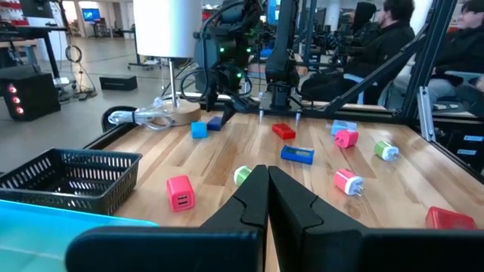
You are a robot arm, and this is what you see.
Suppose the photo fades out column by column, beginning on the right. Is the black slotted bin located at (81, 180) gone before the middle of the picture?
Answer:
No.
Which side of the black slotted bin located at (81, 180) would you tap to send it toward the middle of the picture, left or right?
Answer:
Left.
